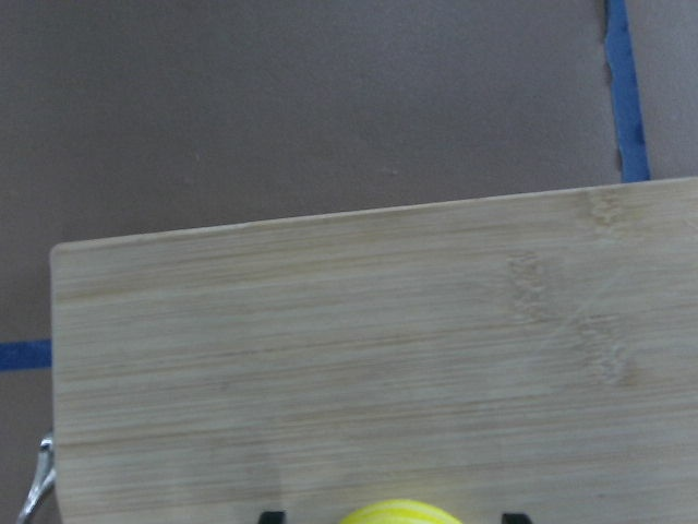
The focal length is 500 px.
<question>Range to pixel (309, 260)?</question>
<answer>17.7 cm</answer>
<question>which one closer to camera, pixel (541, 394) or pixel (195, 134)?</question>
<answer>pixel (541, 394)</answer>
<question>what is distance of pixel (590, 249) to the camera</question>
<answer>17.5 cm</answer>
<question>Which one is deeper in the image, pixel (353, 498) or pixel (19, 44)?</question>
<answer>pixel (19, 44)</answer>
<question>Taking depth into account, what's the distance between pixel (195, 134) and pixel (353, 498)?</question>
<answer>14.5 cm</answer>
